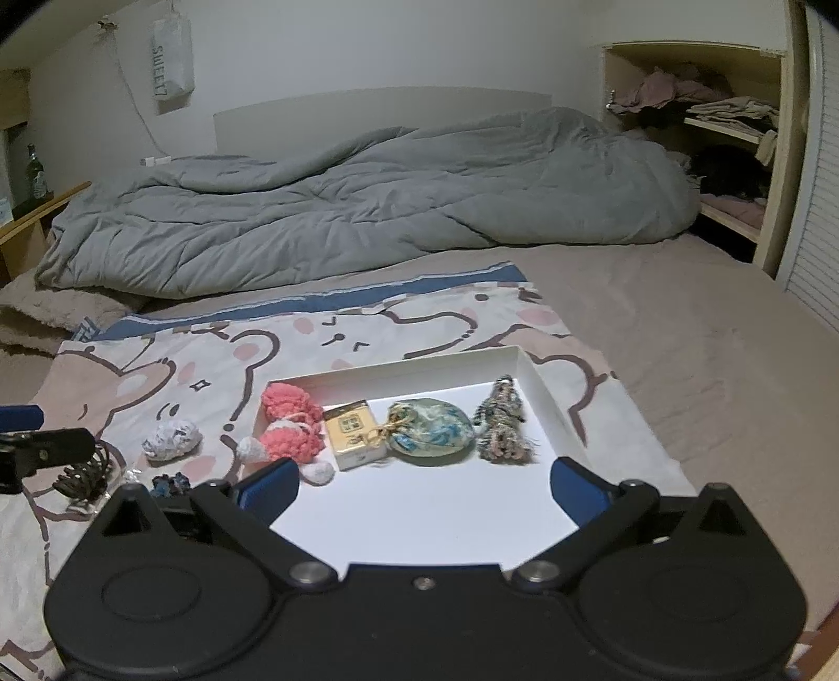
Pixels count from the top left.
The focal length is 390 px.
which direction does the pink crochet toy @ (291, 425) have to move sideways to be centered in the pic? Answer: Right.
Considering the gripper fingers open to 50 millimeters, is the blue-green pouch @ (436, 430) too wide to fit between them? True or false? Answer: True.
Getting the pink crochet toy @ (291, 425) to the blue-green pouch @ (436, 430) means moving it which way on screen, right or left? Answer: Right.
where is the pink crochet toy @ (291, 425) relative to the yellow box @ (353, 432) in camera left/right, up/down, forward/back terms? Answer: 65 millimeters to the left; 8 millimeters up; 9 millimeters back.
Looking at the gripper camera image, is the yellow box @ (353, 432) wider than 30 millimeters? True or false? Answer: True.
